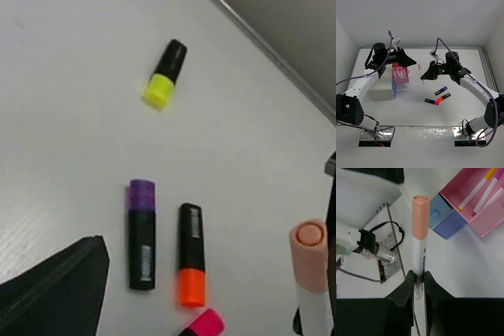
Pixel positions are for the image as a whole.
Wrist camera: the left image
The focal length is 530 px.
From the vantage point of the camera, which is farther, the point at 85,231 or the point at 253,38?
the point at 253,38

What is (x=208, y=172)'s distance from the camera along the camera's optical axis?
58.9cm

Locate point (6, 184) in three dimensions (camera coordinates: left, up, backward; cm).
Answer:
(13.4, -1.4, -46.2)

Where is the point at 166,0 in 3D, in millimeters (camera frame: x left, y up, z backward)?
(0, 213, -686)

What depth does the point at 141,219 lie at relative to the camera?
19.53 inches

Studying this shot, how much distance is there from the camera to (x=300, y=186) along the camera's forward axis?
0.662 metres

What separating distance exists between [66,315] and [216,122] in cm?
52.6

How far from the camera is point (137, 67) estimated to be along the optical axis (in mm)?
605

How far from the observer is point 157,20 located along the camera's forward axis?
2.166 ft

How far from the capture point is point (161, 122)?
586mm

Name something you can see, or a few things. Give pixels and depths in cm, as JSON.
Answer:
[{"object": "yellow highlighter", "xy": [163, 77], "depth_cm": 59.8}]

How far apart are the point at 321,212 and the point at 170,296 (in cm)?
26.6

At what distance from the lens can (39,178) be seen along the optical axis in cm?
48.1

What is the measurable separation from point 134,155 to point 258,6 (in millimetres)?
400

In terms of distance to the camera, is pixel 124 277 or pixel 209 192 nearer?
pixel 124 277

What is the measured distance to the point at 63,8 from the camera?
1.925 ft

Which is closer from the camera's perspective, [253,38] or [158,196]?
[158,196]

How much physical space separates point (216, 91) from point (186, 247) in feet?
0.754
